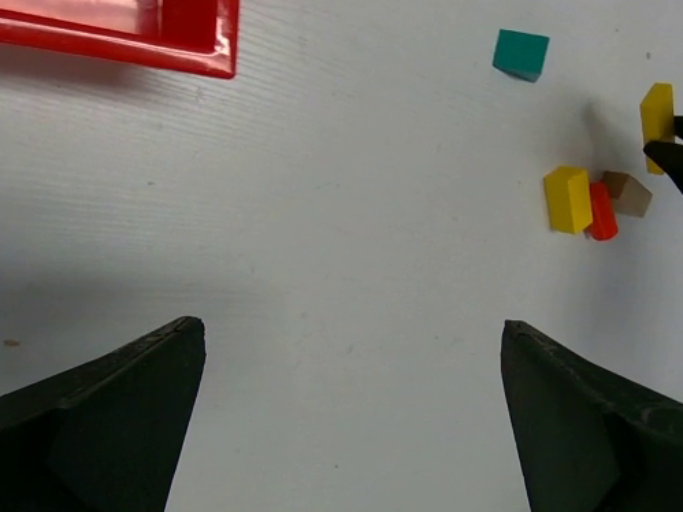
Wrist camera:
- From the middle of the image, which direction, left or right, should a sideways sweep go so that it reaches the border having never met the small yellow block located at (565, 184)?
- Left
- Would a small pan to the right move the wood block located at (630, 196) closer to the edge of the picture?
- No
